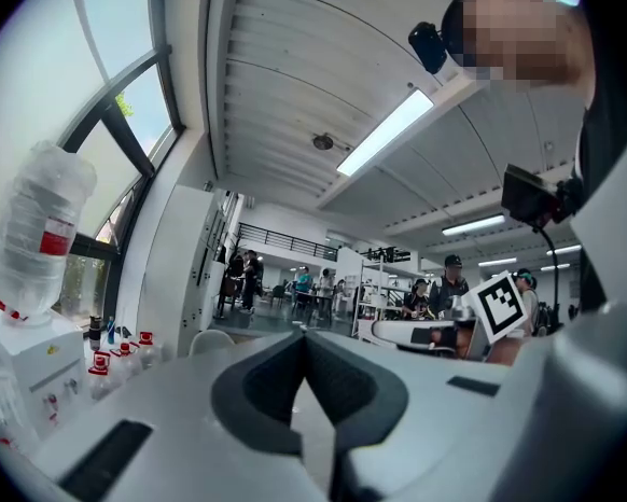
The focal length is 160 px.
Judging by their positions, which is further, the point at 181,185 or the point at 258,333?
the point at 258,333

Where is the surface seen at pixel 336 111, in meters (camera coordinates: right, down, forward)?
(0.248, -1.410, 1.347)

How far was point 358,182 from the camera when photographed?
241.5 centimetres

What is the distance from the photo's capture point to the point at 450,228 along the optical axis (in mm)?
2585

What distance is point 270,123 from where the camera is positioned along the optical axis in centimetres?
155.1

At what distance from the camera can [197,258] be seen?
51.10 inches

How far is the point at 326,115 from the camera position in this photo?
4.637 ft

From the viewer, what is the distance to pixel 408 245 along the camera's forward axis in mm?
4118

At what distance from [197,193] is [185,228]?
1.163 feet

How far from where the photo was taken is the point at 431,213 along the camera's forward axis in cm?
278.1

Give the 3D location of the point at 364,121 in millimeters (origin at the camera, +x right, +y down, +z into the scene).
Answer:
(545, -1352, 1404)

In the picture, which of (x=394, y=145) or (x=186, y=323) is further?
(x=394, y=145)

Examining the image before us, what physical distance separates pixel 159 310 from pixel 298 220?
3.935 metres

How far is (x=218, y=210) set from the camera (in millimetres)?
1627

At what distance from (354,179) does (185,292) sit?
2.282 m

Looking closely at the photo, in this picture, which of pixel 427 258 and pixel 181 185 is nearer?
pixel 181 185

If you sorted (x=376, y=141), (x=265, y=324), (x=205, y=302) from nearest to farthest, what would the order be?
(x=376, y=141), (x=205, y=302), (x=265, y=324)

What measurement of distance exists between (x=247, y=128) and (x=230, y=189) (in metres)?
1.167

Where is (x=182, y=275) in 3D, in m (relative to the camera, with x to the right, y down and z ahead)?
(-1.097, 0.204, 1.127)

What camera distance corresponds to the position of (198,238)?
1230 millimetres

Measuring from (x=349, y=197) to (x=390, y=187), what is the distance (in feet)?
2.440

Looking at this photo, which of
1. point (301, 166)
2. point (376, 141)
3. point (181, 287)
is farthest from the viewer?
point (301, 166)

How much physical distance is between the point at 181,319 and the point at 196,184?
1569mm
